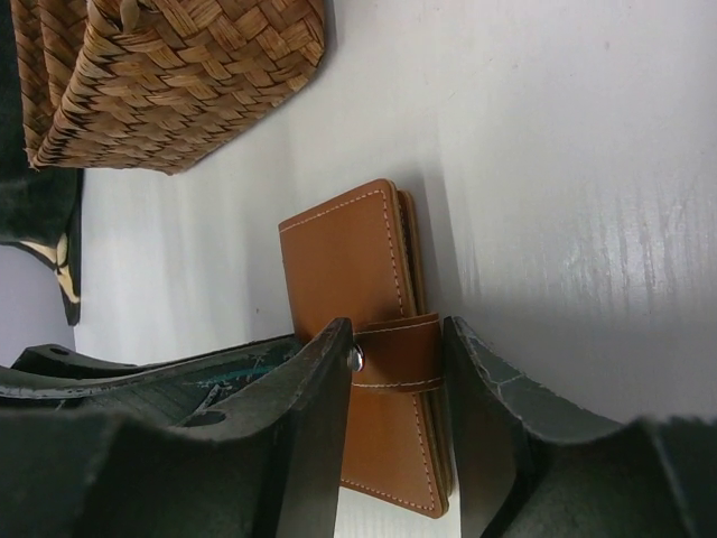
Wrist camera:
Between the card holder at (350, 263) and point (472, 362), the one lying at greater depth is the card holder at (350, 263).
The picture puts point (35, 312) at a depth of 701 millimeters.
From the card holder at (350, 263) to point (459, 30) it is 81 millimeters.
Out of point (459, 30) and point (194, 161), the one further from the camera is point (194, 161).
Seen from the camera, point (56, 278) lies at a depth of 718 millimeters.
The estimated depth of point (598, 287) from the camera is 112 millimeters.
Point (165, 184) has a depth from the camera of 354 millimeters.
